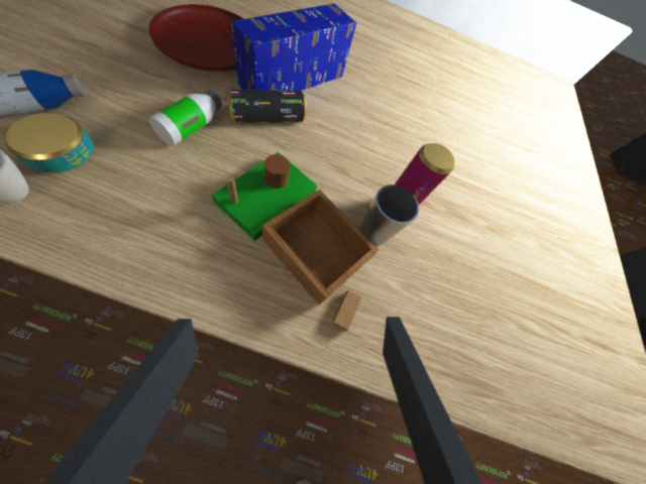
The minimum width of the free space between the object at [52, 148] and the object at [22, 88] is 3.1 cm.
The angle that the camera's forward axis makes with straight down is 28 degrees.
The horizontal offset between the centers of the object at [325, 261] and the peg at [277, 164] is 13.2 cm.
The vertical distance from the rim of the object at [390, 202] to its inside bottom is 8.5 cm.
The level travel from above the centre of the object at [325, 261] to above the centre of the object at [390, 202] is 10.7 cm.
